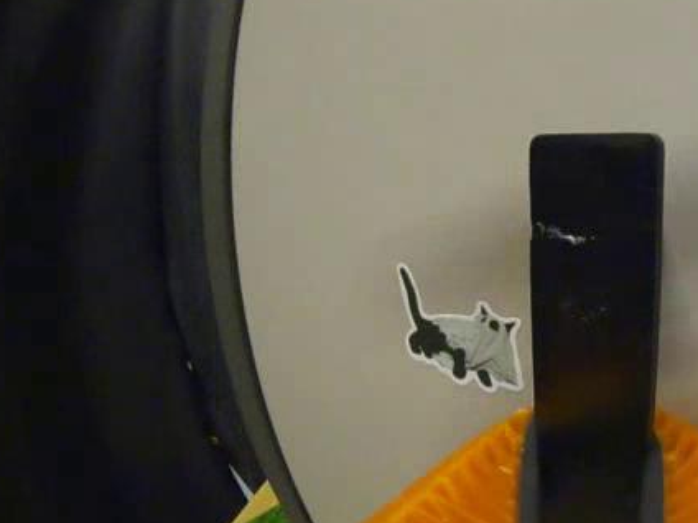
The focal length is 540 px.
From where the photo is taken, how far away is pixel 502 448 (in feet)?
0.41

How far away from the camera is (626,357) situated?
0.325ft

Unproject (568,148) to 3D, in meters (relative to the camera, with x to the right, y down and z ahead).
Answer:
(0.043, -0.025, 0.095)

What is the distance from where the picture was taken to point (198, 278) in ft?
2.65

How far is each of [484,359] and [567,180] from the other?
0.296 ft

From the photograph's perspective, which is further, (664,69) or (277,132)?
(277,132)

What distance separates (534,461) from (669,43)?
0.13 meters

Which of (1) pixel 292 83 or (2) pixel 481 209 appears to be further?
(1) pixel 292 83

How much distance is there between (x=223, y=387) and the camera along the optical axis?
85.4cm

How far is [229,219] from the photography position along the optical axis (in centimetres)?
24.3

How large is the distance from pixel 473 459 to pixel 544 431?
19 mm

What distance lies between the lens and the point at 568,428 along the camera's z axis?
0.368 ft

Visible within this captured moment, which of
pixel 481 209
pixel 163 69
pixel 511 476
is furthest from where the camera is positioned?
pixel 163 69

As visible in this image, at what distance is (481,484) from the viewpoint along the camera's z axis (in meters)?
0.11

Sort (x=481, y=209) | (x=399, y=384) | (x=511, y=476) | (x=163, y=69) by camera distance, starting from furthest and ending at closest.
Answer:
(x=163, y=69) > (x=399, y=384) > (x=481, y=209) > (x=511, y=476)

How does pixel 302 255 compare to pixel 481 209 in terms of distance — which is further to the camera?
pixel 302 255

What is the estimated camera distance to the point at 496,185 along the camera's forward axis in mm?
153

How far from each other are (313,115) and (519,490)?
162 millimetres

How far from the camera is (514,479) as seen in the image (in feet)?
0.36

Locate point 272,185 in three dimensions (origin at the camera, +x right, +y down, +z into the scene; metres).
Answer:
(-0.034, -0.034, 0.221)

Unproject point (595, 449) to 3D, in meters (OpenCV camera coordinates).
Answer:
(0.053, 0.053, 0.109)

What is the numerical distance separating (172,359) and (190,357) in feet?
0.12

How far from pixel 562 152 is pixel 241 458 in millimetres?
946
